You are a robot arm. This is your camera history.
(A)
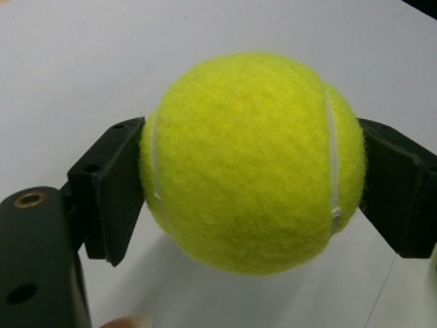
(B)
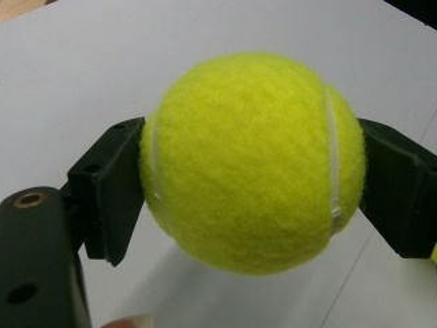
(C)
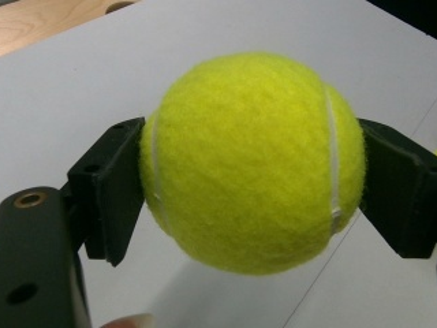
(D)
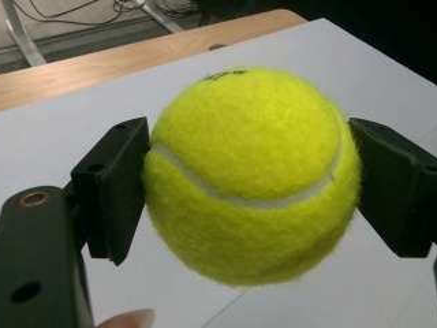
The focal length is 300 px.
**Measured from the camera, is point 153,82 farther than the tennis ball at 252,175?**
Yep.

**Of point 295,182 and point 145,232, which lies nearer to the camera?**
Point 295,182.

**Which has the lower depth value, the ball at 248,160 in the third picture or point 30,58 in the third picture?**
The ball at 248,160 in the third picture.

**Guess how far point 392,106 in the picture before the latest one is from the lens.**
283 mm.

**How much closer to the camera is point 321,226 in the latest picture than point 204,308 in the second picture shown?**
83 mm.

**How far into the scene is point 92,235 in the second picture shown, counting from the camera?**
78 mm.

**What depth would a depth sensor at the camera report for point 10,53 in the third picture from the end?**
215 mm.

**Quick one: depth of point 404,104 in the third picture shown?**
287 mm.

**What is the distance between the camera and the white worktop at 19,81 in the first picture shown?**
181 mm.

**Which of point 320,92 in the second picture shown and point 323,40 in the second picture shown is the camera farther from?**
Point 323,40 in the second picture shown.

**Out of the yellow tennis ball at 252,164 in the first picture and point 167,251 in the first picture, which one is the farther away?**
Point 167,251 in the first picture.

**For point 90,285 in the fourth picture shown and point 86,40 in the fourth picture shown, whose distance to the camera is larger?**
Point 86,40 in the fourth picture shown.

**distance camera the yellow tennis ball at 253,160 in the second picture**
56 mm.

